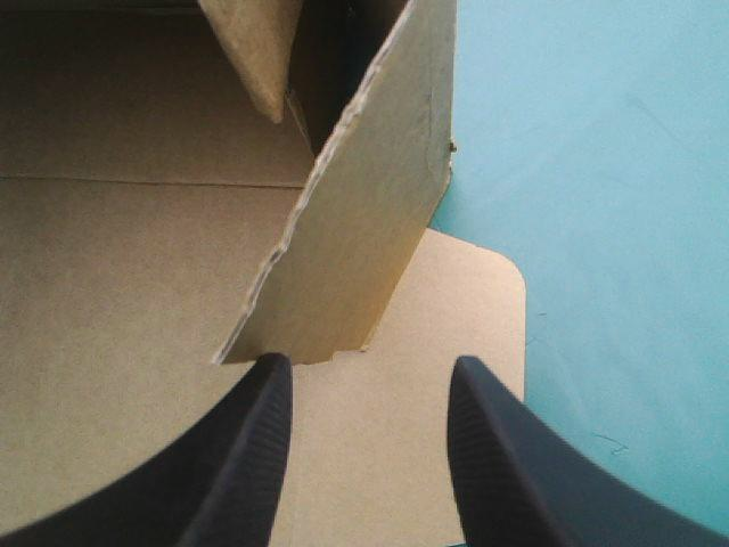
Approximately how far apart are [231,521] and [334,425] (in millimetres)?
186

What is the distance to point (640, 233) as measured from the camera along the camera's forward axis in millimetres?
254

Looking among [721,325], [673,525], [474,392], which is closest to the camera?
[673,525]

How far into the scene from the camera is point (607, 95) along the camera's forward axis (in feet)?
0.88

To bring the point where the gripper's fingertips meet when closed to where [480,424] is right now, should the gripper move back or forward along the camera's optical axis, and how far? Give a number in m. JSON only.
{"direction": "back", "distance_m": 0.028}

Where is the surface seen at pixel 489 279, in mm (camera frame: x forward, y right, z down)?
(255, 57, 15)

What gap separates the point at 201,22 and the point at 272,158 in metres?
0.09

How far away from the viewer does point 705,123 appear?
0.26 m

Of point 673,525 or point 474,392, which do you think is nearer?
point 673,525

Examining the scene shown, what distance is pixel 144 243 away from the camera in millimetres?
281

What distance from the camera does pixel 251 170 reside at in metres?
0.28

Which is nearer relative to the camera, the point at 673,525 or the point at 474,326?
the point at 673,525

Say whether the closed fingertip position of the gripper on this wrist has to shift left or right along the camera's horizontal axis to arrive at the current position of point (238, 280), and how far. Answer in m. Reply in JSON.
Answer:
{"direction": "left", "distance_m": 0.061}

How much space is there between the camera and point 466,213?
267 mm

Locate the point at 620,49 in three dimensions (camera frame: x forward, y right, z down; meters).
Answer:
(0.269, 0.122, -0.094)

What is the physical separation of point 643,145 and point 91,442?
294mm

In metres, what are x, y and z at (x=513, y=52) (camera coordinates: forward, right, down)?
(0.277, 0.073, -0.095)

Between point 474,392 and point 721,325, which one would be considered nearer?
point 474,392

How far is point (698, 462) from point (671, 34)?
0.629 feet

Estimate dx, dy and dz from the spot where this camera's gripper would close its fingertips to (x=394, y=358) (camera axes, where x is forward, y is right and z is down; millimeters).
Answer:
(133, 13, 18)

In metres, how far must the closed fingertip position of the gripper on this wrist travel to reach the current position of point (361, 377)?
0.14

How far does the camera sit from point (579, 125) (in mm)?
266

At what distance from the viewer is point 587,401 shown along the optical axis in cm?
24.6

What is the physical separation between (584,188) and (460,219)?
0.190 feet

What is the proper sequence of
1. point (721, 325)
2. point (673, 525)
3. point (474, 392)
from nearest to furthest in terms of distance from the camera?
1. point (673, 525)
2. point (474, 392)
3. point (721, 325)

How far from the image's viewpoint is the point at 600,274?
25.3 cm
